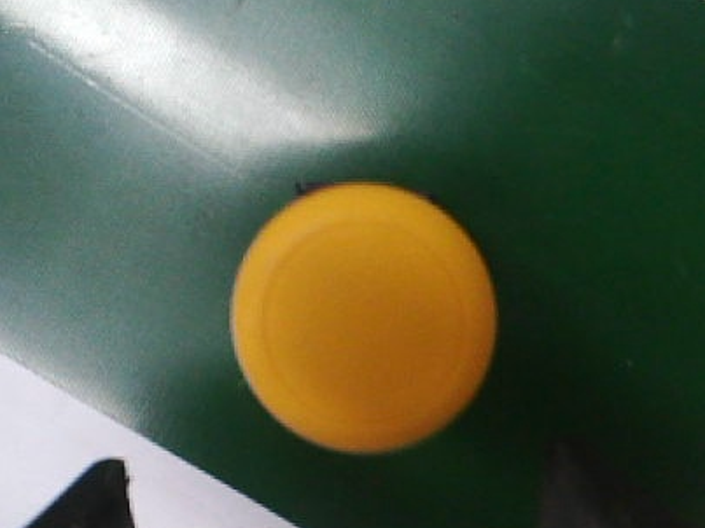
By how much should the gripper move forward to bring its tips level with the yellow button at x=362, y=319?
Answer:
2.6 centimeters
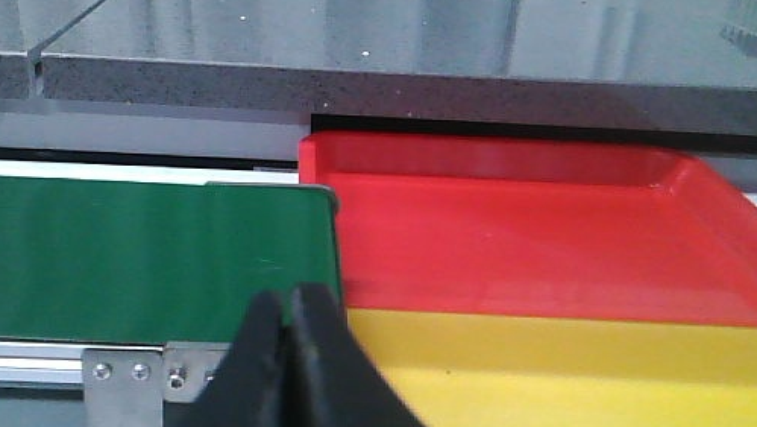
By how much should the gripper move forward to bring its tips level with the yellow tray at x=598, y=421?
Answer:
20.1 centimeters
